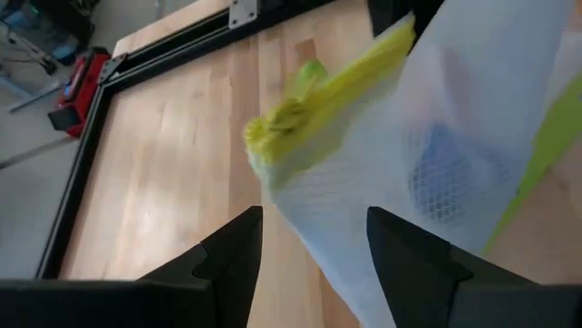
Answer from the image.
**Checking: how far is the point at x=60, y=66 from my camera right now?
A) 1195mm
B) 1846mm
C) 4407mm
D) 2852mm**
D

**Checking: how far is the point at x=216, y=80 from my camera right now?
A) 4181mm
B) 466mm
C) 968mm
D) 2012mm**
B

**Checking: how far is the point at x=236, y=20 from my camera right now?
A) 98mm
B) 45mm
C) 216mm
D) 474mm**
D

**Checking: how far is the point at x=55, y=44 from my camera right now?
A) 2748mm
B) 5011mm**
A

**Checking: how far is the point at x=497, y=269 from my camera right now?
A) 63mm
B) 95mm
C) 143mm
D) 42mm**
A

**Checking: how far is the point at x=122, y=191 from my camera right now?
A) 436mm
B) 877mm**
A

